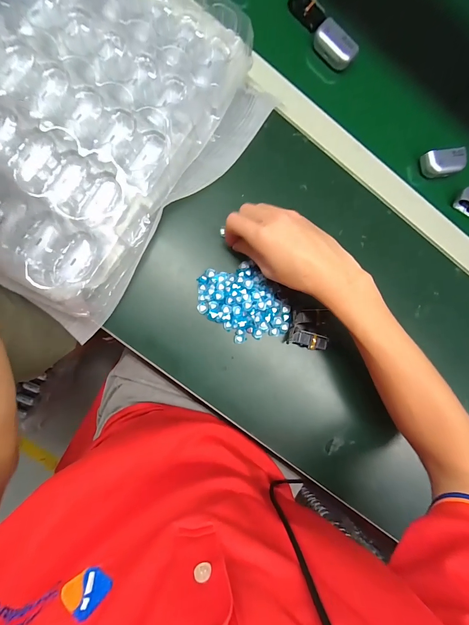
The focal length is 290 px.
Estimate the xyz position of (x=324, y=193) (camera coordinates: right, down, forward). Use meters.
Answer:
(0.117, -0.155, 0.376)

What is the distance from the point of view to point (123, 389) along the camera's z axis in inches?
19.17

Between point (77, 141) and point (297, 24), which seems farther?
point (297, 24)

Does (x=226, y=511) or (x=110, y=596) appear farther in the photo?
(x=226, y=511)

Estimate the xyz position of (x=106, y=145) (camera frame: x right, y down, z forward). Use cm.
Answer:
(-13.6, -17.6, 30.6)

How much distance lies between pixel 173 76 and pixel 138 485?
44.0cm

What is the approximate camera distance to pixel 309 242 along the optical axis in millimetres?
272

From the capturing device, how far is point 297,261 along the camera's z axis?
272 millimetres

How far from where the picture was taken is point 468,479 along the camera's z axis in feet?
0.86

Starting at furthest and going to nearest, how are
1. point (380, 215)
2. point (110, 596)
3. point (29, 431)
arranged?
point (29, 431)
point (380, 215)
point (110, 596)

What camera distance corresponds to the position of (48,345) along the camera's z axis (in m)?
0.52

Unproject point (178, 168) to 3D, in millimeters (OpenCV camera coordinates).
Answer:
(-61, -158, 317)

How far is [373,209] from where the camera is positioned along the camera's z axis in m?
0.39

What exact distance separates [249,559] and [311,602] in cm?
4.8

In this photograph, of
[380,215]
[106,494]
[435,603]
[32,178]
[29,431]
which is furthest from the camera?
[29,431]

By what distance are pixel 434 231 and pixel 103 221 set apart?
42.2 cm

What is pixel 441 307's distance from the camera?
0.40 metres

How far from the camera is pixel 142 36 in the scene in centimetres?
31.5

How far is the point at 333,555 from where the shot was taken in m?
0.26

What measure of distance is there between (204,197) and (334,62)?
257 mm

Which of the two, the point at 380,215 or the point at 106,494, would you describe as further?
the point at 380,215

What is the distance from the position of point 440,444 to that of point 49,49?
0.56 metres

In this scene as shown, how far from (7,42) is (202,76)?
0.20m
